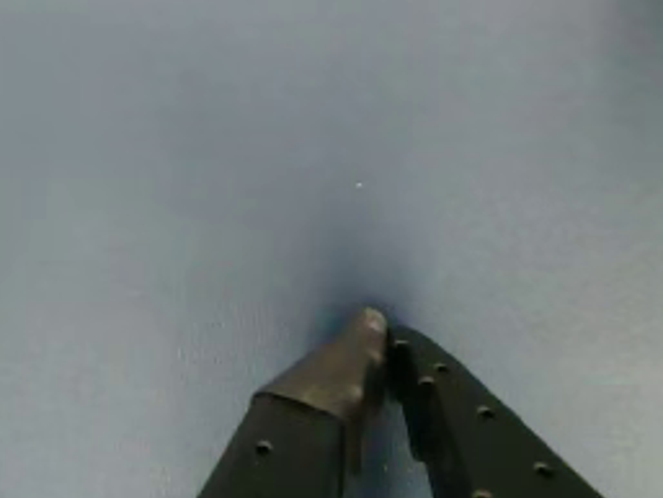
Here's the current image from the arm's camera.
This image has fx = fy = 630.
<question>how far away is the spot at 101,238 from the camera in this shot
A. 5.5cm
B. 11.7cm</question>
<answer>B.</answer>
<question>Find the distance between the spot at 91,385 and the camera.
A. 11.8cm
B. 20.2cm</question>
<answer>A.</answer>
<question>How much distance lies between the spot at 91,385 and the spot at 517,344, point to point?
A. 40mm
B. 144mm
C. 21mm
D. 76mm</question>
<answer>D.</answer>
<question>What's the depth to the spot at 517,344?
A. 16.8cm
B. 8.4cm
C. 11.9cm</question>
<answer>C.</answer>
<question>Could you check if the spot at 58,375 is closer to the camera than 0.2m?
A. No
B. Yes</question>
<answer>B.</answer>
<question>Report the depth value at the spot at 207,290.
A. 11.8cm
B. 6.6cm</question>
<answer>A.</answer>
